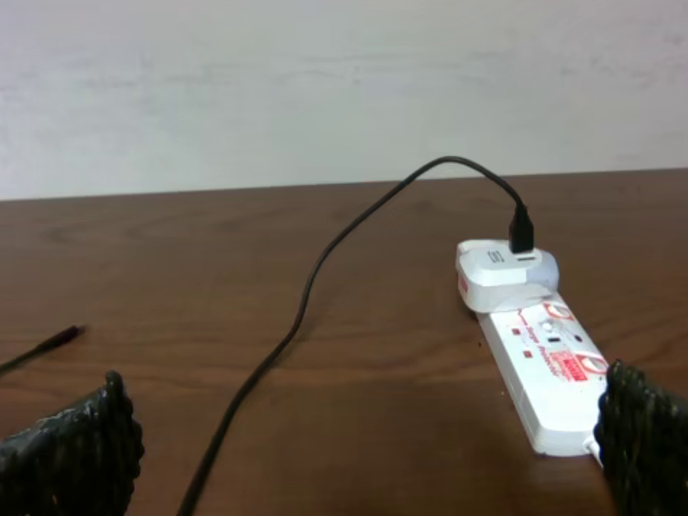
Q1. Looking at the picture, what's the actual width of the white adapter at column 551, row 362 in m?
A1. Approx. 0.066 meters

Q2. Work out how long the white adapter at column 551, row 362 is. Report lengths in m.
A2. Approx. 0.158 meters

